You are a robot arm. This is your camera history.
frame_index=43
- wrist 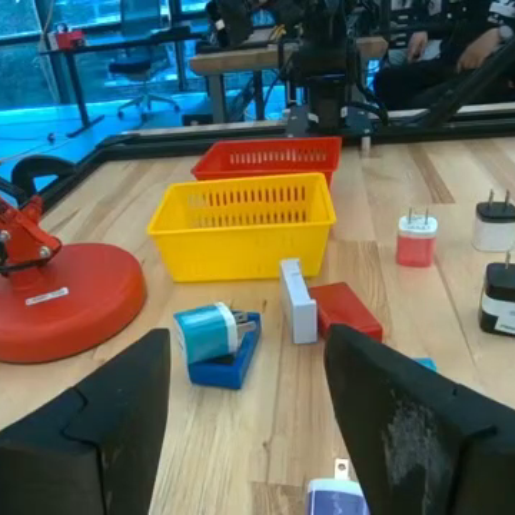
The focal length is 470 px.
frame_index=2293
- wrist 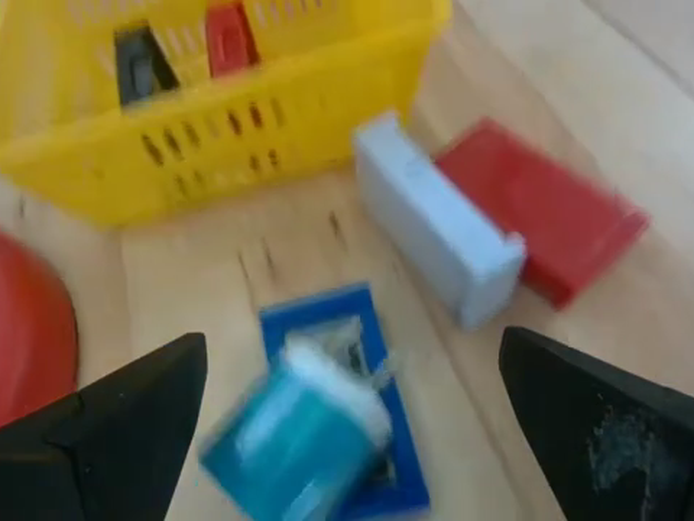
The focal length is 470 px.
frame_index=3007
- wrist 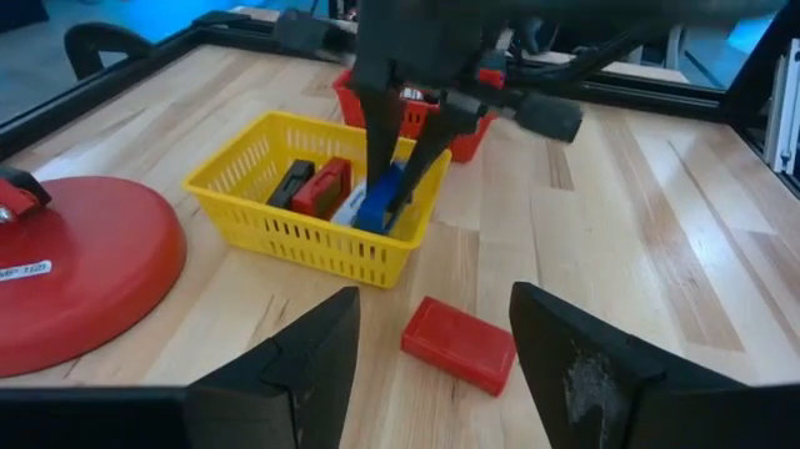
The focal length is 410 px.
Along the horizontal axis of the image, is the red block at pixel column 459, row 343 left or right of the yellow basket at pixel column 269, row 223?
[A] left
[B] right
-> B
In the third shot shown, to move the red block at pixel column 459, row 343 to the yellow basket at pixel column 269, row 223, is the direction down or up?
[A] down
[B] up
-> B
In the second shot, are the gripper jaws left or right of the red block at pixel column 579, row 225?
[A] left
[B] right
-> A
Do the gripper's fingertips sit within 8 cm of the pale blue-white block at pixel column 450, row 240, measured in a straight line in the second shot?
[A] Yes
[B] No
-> A
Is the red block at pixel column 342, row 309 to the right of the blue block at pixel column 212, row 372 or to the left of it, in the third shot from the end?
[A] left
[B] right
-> B
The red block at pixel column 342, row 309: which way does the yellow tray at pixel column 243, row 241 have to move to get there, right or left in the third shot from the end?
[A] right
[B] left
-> A
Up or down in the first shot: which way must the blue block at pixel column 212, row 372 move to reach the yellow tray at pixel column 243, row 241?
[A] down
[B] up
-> B
